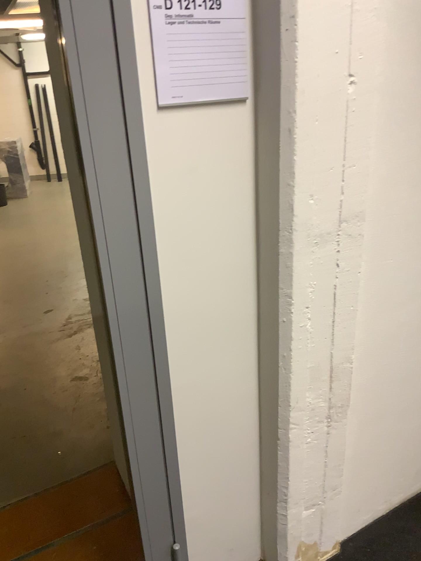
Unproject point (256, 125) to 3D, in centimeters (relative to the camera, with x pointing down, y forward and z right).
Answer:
(-34, 106, 11)

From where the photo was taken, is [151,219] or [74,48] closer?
[74,48]

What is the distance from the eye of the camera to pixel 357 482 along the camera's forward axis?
1600mm

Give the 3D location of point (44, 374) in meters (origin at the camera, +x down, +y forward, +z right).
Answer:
(0.71, 3.28, -1.17)

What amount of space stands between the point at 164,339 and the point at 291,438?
1.60 feet

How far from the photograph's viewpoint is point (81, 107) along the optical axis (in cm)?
88

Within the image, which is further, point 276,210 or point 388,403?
point 388,403

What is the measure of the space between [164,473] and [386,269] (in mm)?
831

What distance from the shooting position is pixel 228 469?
1.41 meters

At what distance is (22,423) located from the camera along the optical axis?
282 centimetres

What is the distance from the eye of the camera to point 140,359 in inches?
44.6

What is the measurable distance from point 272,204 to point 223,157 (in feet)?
0.53

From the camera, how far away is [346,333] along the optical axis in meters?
1.28

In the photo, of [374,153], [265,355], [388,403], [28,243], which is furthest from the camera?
[28,243]

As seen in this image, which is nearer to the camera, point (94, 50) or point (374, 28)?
point (94, 50)

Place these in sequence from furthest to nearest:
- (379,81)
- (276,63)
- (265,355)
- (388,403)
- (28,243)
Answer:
(28,243), (388,403), (265,355), (379,81), (276,63)

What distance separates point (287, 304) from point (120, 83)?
62 centimetres

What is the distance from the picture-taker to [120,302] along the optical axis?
1.05 meters

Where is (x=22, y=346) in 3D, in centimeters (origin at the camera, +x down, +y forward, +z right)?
(57, 369, -148)

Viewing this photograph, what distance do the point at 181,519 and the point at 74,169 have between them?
3.43 ft

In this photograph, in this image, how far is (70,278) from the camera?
3.29 m

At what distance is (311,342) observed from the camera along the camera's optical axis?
1.23m

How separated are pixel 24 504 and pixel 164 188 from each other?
1.77 m
